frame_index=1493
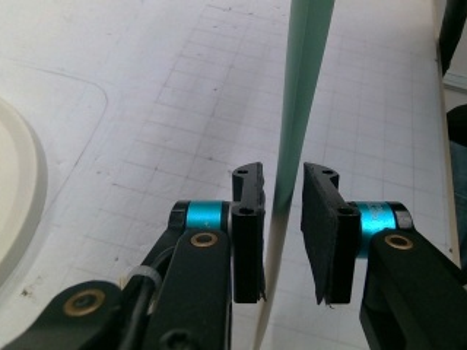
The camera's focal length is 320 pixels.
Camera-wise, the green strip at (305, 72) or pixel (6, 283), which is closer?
green strip at (305, 72)
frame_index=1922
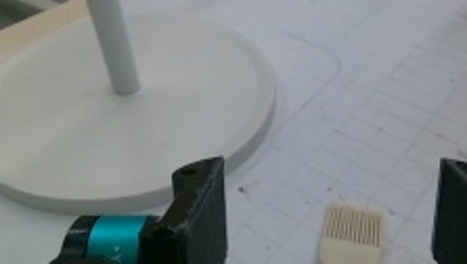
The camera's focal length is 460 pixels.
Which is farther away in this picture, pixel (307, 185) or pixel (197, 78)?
pixel (197, 78)
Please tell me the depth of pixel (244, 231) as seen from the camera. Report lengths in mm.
246
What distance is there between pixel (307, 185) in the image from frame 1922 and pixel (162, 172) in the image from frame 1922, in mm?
85
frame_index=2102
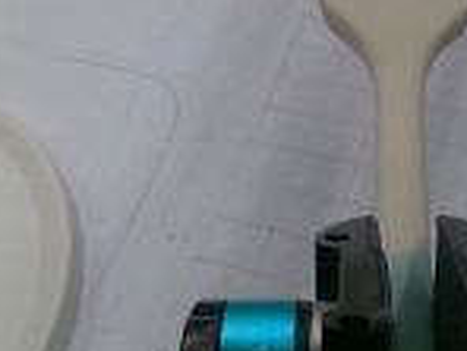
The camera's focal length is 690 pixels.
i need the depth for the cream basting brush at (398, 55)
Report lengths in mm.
114
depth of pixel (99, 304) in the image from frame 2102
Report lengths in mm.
262
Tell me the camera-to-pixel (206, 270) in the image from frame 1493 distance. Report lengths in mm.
62
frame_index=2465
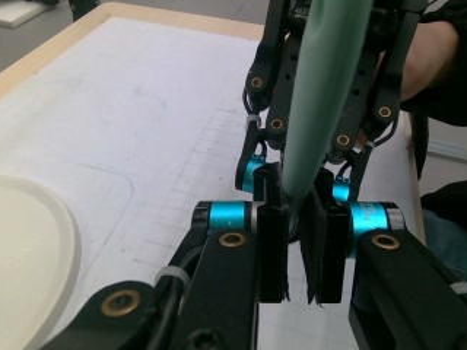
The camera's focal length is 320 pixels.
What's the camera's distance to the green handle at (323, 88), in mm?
63
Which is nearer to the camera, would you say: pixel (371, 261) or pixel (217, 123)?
pixel (371, 261)
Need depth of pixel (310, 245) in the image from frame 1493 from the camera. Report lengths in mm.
98
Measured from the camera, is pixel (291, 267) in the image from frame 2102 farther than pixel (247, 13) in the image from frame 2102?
no
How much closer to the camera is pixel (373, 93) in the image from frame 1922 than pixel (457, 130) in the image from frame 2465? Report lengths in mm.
1024
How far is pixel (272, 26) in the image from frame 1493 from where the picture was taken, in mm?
315
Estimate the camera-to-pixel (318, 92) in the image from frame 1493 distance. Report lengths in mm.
275
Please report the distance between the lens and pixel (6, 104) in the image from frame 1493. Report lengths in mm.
244
